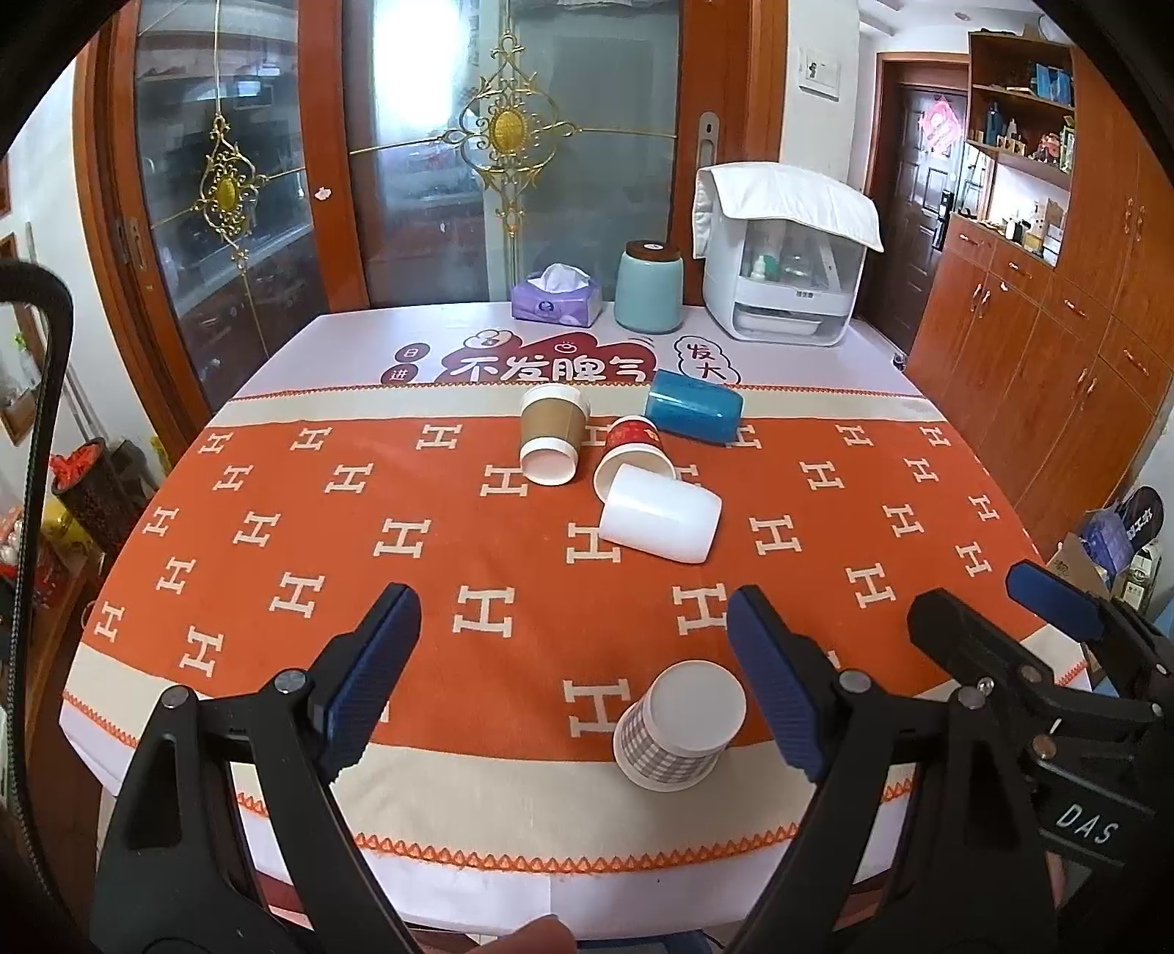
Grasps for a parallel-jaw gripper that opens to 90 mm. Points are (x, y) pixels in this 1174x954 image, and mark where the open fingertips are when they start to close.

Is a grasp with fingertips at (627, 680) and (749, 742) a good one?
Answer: Yes

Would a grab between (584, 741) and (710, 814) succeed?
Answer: No

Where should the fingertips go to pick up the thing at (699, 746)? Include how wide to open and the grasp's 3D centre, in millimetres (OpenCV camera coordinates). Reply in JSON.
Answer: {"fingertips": [[629, 690], [732, 762]], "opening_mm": 77, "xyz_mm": [59, 152, 221]}

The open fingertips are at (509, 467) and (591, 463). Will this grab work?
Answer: Yes

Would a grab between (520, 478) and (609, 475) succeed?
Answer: No

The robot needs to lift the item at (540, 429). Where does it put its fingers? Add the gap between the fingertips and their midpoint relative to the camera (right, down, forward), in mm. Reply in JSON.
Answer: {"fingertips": [[511, 434], [594, 436]], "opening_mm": 83, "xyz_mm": [-24, -26, 451]}

